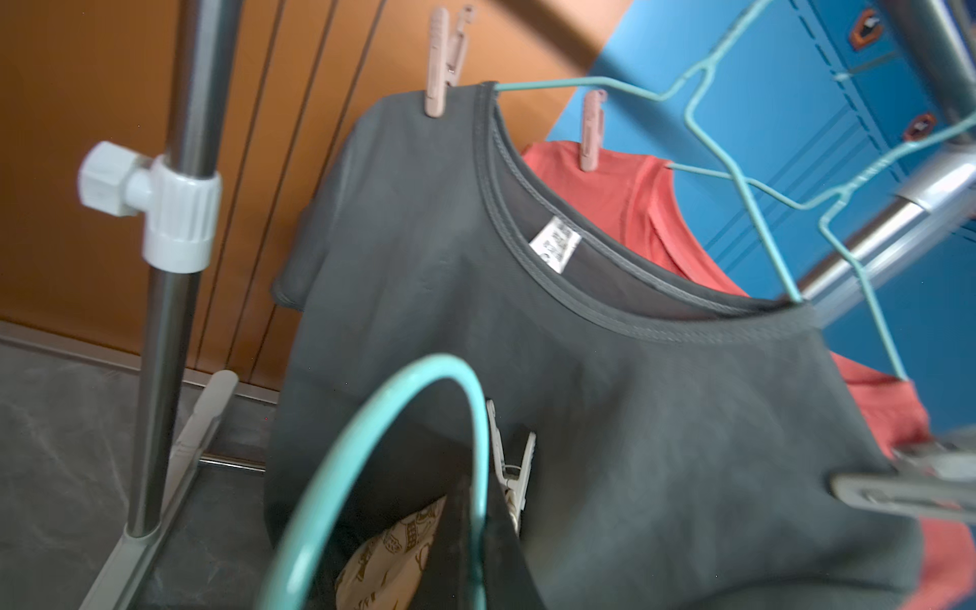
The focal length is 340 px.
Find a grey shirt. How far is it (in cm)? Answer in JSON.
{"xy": [676, 388], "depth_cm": 18.0}
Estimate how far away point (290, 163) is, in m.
0.373
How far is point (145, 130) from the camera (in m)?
0.339
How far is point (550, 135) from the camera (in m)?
0.395
